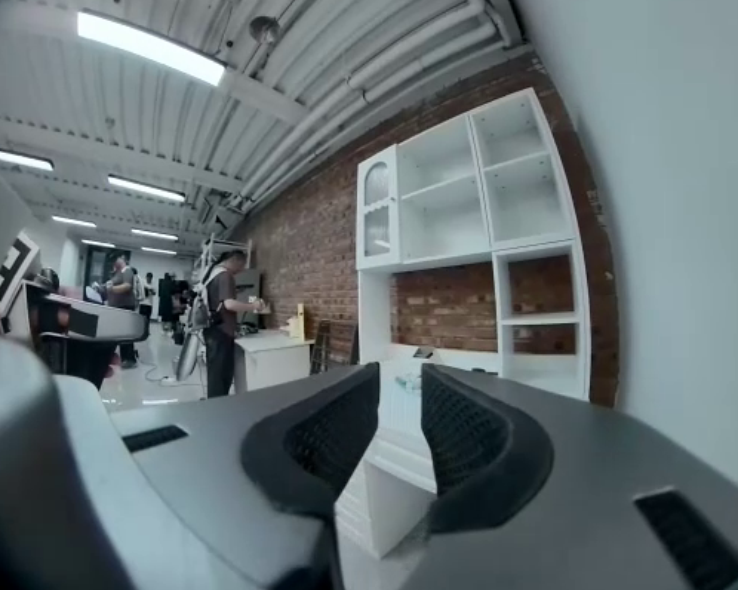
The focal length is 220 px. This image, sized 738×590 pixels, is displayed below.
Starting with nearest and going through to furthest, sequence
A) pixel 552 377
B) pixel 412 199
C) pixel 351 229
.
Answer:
pixel 552 377 → pixel 412 199 → pixel 351 229

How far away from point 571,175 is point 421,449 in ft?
4.10

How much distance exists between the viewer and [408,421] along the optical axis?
0.61 metres

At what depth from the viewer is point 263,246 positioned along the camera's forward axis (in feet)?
10.23

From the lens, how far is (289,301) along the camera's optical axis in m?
2.44

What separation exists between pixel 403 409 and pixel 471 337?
0.59 m

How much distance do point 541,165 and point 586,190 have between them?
33.3 cm

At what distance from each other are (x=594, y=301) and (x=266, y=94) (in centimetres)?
273.8

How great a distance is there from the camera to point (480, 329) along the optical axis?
3.429 ft

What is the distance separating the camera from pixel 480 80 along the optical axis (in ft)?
3.07

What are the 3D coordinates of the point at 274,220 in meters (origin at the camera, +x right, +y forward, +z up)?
(-1.318, 2.893, 0.992)

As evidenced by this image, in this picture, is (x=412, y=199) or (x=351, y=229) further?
(x=351, y=229)

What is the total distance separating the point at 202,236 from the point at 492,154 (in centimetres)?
512.0

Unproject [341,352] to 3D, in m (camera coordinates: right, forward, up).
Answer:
(-0.221, 1.810, -0.458)

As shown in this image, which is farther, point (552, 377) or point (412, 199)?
point (412, 199)

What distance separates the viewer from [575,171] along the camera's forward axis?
0.68 meters

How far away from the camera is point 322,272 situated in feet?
6.62

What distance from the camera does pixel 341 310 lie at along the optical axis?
182.3 centimetres

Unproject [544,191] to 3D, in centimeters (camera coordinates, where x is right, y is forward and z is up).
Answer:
(76.4, 72.8, 43.0)

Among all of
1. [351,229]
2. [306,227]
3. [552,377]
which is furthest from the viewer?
[306,227]

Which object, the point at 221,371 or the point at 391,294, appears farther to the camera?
the point at 221,371

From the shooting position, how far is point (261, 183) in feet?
8.62

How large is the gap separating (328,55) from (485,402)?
2199 millimetres
